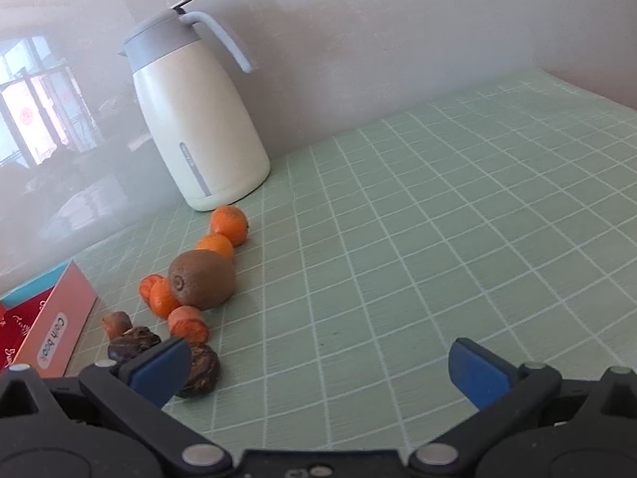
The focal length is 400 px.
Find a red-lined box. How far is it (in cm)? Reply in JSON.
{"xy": [36, 324], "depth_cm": 30.9}
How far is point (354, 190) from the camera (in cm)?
41.0
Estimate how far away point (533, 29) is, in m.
0.52
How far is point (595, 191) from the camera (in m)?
0.26
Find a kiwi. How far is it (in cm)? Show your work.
Position in the image: (202, 278)
Opposite edges: (201, 249), (201, 309)
Size in pixels = 309 - 249 = 60 px
Actual size: about 4.7 cm
Depth = focal length * actual size / size in pixels = 400 * 4.7 / 60 = 31.3 cm
